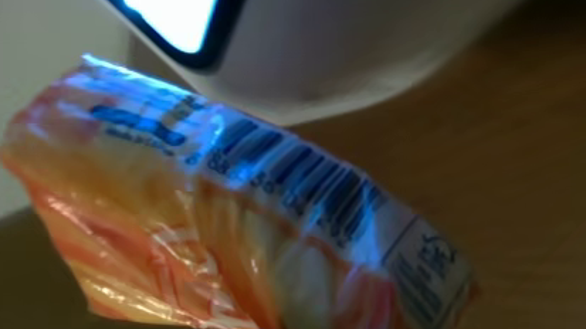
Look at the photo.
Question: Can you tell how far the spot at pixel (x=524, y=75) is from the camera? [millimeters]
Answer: roughly 120 mm

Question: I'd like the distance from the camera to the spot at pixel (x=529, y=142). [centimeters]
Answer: roughly 12.6 cm

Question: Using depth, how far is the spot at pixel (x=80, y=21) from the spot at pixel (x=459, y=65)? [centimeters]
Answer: roughly 29.4 cm

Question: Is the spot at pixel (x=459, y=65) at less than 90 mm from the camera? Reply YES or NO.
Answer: NO

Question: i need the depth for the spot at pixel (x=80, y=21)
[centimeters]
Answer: roughly 33.9 cm

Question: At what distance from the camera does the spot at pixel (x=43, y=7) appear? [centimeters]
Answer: roughly 31.2 cm

